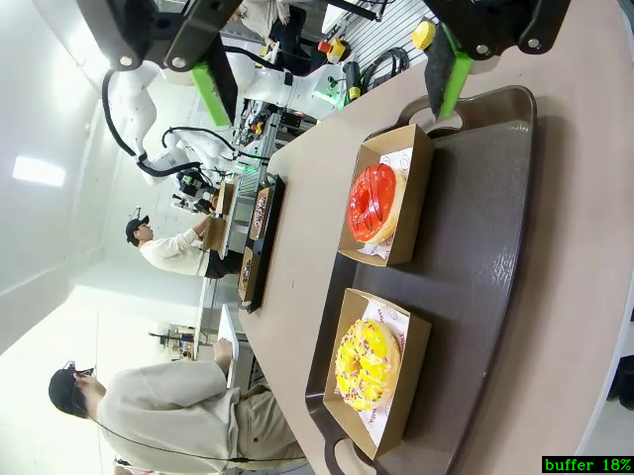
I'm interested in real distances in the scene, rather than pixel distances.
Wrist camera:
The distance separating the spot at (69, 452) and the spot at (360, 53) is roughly 4.14 m.
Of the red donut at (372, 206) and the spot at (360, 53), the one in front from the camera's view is the red donut at (372, 206).
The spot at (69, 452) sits 2.45 m from the camera.
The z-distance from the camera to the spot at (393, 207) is 0.37 m.
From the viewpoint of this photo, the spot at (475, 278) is 0.28 m away.
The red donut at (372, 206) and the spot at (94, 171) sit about 4.19 m from each other.
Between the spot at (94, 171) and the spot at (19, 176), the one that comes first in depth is the spot at (19, 176).
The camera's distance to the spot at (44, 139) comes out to 2.29 m.
